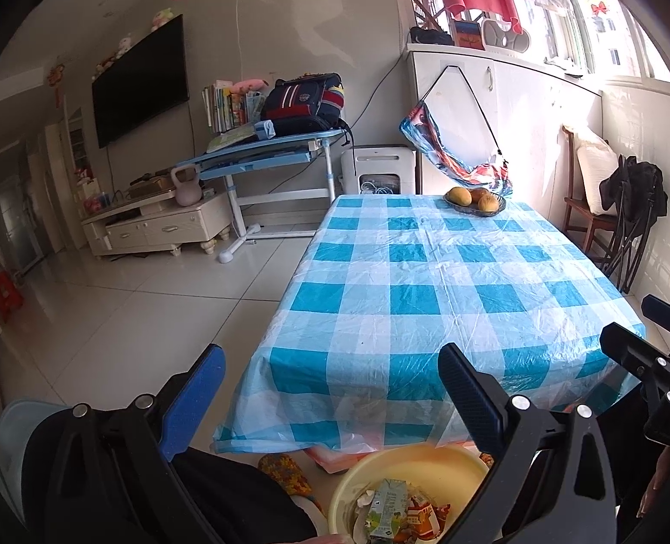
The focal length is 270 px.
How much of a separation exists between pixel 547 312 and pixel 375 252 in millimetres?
262

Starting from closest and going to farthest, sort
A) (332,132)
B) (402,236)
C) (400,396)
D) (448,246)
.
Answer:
(400,396)
(448,246)
(402,236)
(332,132)

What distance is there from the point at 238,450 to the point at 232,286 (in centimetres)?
100.8

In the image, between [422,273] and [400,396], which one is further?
[422,273]

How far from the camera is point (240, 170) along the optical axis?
1065mm

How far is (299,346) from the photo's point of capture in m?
0.247

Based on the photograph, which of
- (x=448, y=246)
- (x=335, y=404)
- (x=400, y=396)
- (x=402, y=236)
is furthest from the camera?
(x=402, y=236)

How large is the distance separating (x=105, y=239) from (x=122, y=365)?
59.87 inches

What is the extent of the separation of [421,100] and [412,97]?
0.144 meters

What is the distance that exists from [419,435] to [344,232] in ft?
1.139

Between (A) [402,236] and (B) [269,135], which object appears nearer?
(A) [402,236]

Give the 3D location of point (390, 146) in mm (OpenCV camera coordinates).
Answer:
(287, -641, 1225)

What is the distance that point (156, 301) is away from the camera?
112.6 centimetres

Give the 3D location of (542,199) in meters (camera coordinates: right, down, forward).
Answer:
(1.155, -0.403, 1.098)

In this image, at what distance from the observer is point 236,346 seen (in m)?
0.847

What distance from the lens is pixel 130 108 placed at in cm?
128.9

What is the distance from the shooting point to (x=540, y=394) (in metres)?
0.198

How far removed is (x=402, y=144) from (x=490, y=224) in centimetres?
104.4

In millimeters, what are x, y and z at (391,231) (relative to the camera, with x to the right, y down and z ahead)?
(99, -72, 457)

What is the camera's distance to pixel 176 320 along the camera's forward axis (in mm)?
987

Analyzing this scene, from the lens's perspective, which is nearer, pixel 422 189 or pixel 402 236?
pixel 402 236

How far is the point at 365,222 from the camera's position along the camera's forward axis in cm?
50.0

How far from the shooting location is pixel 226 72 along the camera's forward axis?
1198 mm
